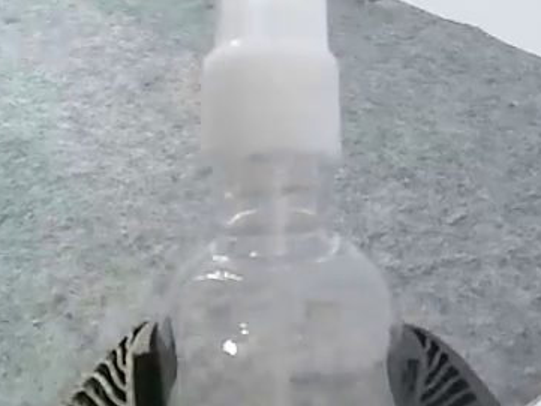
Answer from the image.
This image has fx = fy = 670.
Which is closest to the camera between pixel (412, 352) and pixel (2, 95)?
pixel (412, 352)
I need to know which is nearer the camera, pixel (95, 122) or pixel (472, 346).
pixel (472, 346)
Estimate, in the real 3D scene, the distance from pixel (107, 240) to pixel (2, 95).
about 16.7 centimeters
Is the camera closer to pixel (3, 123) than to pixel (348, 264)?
no
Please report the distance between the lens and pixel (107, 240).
about 34.8 centimeters
